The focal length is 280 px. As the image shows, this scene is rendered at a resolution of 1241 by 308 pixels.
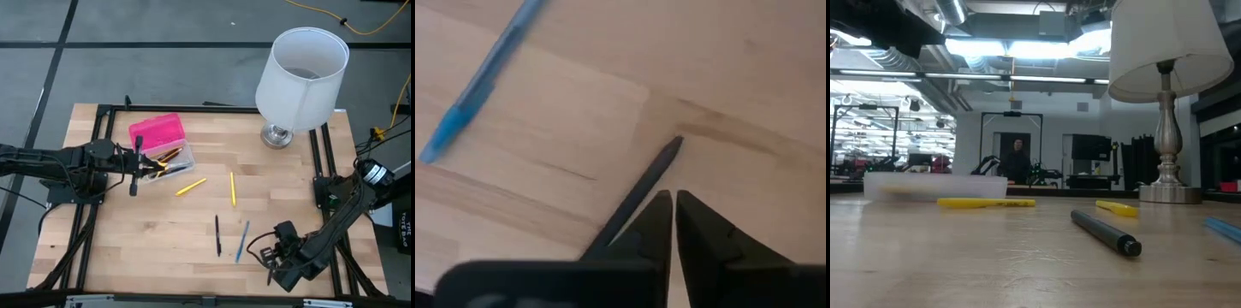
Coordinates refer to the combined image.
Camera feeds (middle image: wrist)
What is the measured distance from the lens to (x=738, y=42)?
15.6cm

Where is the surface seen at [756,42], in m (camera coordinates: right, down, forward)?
(0.080, -0.065, 0.155)

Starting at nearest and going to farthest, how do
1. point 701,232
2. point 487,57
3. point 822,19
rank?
point 701,232, point 822,19, point 487,57

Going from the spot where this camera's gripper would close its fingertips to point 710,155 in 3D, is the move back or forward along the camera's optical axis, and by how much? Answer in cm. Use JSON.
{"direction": "forward", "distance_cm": 6.2}

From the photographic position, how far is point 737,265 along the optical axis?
0.05 m

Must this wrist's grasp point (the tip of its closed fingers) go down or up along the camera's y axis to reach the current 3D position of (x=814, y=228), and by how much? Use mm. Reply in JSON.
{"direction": "down", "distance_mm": 31}

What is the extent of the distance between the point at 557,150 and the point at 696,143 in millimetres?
88

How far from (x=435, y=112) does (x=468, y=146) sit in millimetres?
30

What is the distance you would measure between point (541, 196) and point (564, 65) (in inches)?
3.37

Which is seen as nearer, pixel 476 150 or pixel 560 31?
pixel 560 31

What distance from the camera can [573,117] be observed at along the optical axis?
0.583 ft

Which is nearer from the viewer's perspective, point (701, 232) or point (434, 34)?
point (701, 232)

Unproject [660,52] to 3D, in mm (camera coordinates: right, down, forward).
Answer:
(25, -61, 164)

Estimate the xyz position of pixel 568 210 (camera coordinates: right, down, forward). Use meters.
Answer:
(-0.034, 0.037, 0.188)

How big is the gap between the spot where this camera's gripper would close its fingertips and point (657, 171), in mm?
66

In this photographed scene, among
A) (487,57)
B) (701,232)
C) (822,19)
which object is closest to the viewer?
(701,232)

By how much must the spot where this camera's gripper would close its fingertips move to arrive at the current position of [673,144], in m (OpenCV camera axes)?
(0.012, -0.023, 0.063)

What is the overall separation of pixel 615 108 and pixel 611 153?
2.8 centimetres

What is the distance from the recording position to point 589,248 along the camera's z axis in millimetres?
190

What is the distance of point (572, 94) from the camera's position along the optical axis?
175 mm

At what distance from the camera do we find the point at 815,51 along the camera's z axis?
0.494 feet

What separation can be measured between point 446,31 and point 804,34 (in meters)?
0.21

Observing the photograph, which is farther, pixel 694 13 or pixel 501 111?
pixel 501 111

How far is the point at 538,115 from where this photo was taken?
180mm

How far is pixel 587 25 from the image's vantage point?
16.7 cm

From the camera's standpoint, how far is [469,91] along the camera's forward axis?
7.23 inches

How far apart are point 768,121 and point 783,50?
0.138 feet
